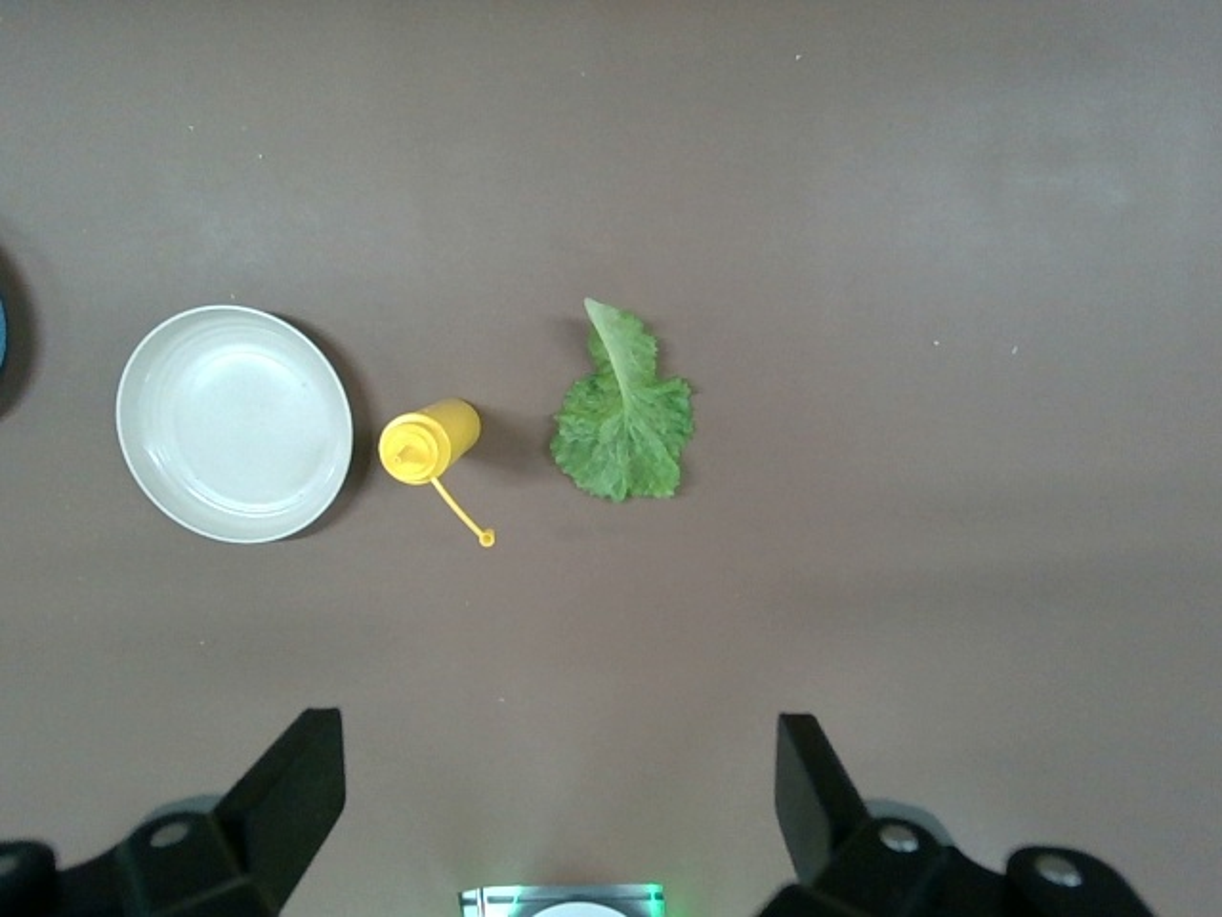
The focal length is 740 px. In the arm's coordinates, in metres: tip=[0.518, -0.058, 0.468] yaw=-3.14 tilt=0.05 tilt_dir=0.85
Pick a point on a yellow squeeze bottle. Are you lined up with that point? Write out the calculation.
Yellow squeeze bottle: at (428, 444)
Spot straight below the gripper: (615, 449)
Error right in the image ≈ -0.119 m
Error up in the image ≈ 0.022 m
Image right, in the arm's axes = (cos(yaw), sin(yaw)) = (cos(-3.14), sin(-3.14)) = (-1.000, -0.002)
Image up, in the arm's axes = (-sin(yaw), cos(yaw)) = (0.002, -1.000)
Move = error right × image right + error up × image up = -0.119 × (-1.000, -0.002) + 0.022 × (0.002, -1.000) = (0.119, -0.022) m
Goal = tip + move = (0.518, -0.058) + (0.119, -0.022) = (0.637, -0.080) m
Length of the move = √(0.119² + (-0.022)²) = 0.121 m
Lined up (within 0.02 m)? 0.121 ≥ 0.02, so no
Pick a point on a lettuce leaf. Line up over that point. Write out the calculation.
Lettuce leaf: at (623, 415)
Spot straight below the gripper: (615, 449)
Error right in the image ≈ 0.006 m
Error up in the image ≈ 0.028 m
Image right, in the arm's axes = (cos(yaw), sin(yaw)) = (cos(-3.14), sin(-3.14)) = (-1.000, -0.002)
Image up, in the arm's axes = (-sin(yaw), cos(yaw)) = (0.002, -1.000)
Move = error right × image right + error up × image up = 0.006 × (-1.000, -0.002) + 0.028 × (0.002, -1.000) = (-0.006, -0.028) m
Goal = tip + move = (0.518, -0.058) + (-0.006, -0.028) = (0.512, -0.086) m
Length of the move = √((-0.006)² + (-0.028)²) = 0.029 m
Lined up before the move (within 0.02 m)? 0.029 ≥ 0.02, so no
